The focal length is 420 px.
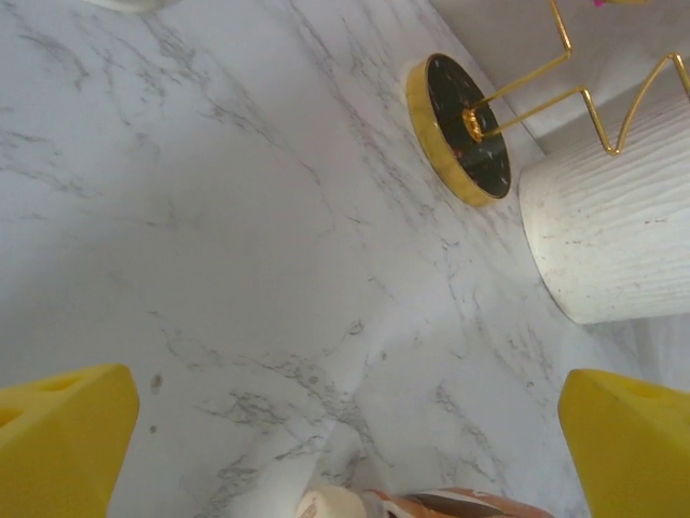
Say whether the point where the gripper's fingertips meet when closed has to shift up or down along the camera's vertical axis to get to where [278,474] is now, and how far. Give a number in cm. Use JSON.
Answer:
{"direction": "down", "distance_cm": 6.6}

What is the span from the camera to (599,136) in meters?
0.35

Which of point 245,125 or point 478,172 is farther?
point 478,172

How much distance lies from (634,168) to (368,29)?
287mm

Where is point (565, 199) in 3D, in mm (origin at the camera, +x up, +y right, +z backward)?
(63, 240, -453)

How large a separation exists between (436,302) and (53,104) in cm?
25.2

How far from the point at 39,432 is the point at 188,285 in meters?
0.12

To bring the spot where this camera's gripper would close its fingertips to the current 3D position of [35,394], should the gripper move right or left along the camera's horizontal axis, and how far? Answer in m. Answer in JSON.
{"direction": "left", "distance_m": 0.057}

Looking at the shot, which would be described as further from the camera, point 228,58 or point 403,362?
point 403,362

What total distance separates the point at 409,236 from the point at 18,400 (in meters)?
0.26

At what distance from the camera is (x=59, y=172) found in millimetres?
158

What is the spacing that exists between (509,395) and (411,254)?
15.2 cm

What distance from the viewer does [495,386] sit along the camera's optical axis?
13.27 inches

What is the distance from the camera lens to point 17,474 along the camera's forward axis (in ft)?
0.21

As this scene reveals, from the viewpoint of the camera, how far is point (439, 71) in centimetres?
39.2

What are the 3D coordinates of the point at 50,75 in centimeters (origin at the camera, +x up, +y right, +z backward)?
(7.2, -11.6, -16.5)

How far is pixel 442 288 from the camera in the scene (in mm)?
324

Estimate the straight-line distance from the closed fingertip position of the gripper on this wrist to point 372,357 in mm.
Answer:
156

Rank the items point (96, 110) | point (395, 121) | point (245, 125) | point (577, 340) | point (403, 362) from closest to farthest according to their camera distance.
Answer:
point (96, 110) → point (245, 125) → point (403, 362) → point (395, 121) → point (577, 340)

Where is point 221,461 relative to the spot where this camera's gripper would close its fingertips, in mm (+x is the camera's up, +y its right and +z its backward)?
(-52, -50, -73)

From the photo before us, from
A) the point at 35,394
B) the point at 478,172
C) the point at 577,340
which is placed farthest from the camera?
the point at 577,340

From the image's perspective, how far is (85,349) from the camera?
0.15m

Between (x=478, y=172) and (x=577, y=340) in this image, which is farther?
(x=577, y=340)

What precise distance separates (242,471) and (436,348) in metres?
0.16

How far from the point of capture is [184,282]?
0.18 metres

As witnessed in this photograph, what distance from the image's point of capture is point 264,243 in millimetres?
217

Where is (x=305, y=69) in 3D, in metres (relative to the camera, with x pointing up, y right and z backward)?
(0.126, -0.026, -0.283)
